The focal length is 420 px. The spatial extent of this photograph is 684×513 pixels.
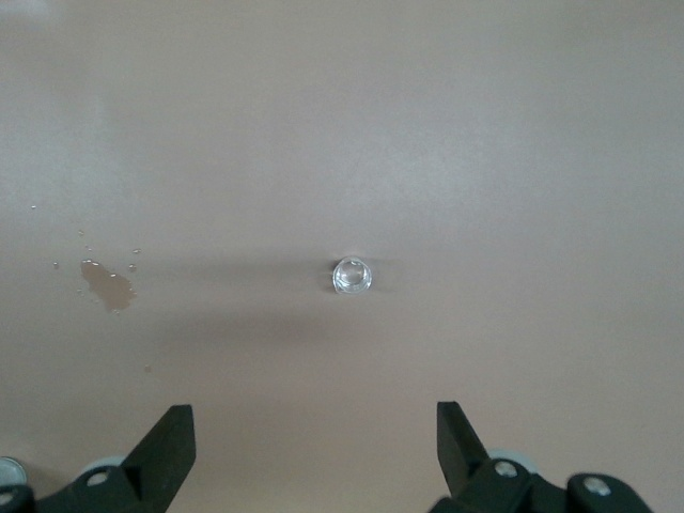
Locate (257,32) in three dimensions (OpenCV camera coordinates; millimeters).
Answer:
(-120, -310, 563)

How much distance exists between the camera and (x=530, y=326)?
2.005ft

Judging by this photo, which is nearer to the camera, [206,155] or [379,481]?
[206,155]

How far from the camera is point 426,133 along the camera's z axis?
57.7 centimetres

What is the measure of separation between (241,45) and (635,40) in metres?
0.538

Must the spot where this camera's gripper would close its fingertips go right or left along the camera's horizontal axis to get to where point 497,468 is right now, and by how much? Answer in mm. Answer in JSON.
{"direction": "right", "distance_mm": 50}

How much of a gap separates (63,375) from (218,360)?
24.2cm

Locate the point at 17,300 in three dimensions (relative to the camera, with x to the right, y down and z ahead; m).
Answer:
(-0.489, 0.064, 0.613)

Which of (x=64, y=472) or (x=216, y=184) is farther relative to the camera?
(x=64, y=472)

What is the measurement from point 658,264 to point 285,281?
545 millimetres

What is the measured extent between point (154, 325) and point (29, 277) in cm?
19.8

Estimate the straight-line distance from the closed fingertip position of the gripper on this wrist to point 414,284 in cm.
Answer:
45.5

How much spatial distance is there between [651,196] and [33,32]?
2.933ft

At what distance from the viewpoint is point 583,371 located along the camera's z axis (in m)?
0.619

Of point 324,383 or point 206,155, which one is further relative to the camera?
point 324,383

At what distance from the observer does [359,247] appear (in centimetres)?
59.8

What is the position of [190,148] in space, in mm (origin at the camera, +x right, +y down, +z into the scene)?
(-218, -156, 583)

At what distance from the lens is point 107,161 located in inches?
23.09

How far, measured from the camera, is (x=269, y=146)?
58.2 centimetres

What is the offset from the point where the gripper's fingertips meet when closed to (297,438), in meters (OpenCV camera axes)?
(-0.061, 0.219, 0.472)

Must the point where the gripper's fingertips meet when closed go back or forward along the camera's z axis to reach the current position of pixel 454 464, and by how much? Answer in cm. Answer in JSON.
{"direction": "back", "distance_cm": 3.2}

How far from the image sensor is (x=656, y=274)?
23.57 inches

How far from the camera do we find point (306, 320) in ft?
2.009

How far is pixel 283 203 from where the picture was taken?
591 mm

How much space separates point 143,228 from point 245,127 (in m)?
0.207
